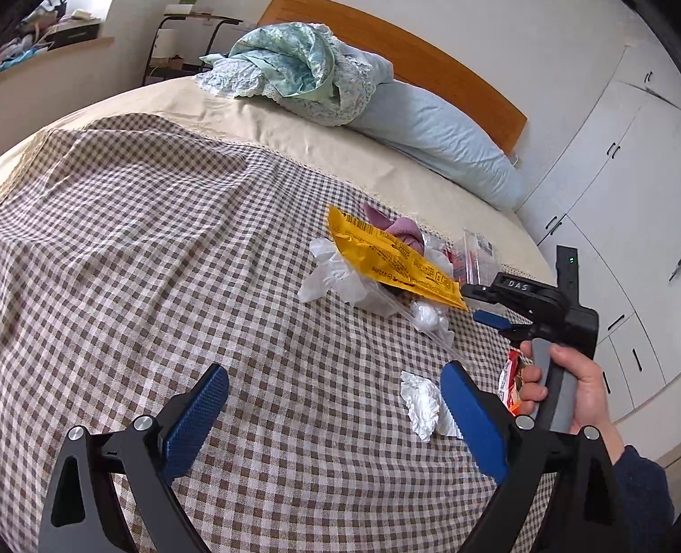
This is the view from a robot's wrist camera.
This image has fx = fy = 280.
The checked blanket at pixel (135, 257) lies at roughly 8 in from the camera.
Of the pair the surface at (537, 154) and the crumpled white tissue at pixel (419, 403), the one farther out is the surface at (537, 154).
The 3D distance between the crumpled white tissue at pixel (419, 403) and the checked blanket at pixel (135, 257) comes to 12 in.
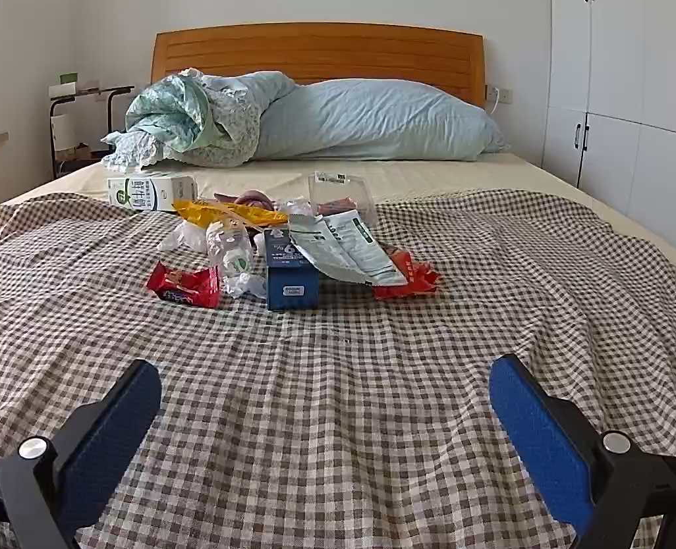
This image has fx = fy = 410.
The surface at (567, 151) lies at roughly 71 in from the camera.
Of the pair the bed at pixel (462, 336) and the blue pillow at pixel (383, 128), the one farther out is the blue pillow.
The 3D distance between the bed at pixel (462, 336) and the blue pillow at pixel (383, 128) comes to 41 in.
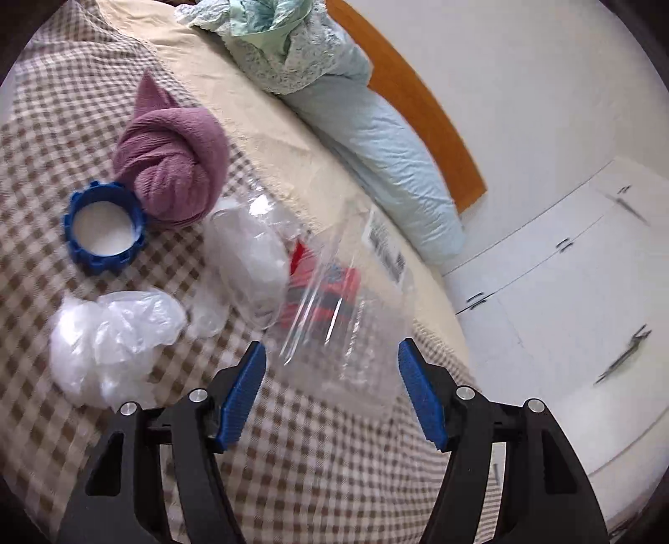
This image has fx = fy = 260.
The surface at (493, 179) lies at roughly 56 in from the camera.
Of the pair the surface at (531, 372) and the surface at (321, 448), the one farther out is the surface at (531, 372).
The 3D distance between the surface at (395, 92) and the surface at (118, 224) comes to 58 in.
